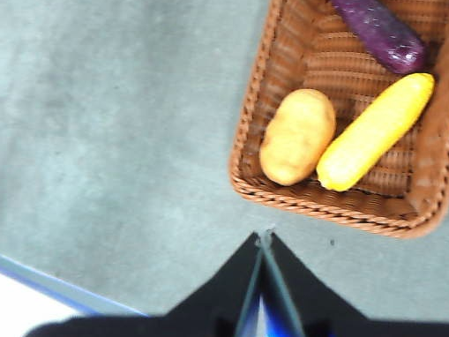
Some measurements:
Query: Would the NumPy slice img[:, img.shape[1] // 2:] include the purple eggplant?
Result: yes
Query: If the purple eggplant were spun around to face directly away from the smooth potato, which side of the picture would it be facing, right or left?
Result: right
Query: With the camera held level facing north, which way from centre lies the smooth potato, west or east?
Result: east
